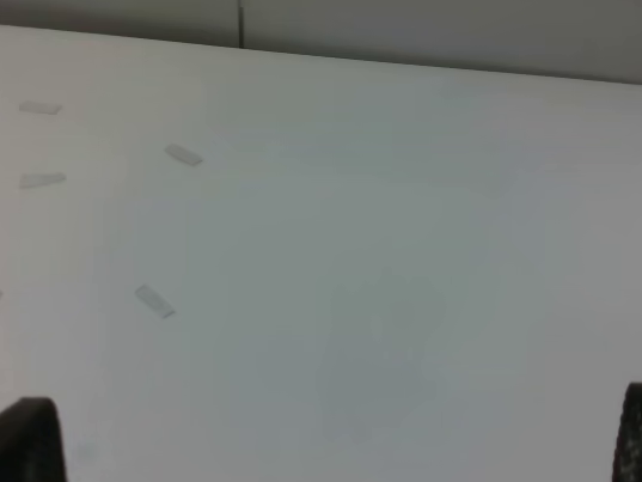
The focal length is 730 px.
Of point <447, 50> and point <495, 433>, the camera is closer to point <495, 433>.
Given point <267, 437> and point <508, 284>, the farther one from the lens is point <508, 284>.
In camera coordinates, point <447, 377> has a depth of 44.6 cm.
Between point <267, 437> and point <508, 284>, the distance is 20.2 cm.
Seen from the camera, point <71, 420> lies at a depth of 40.5 cm.
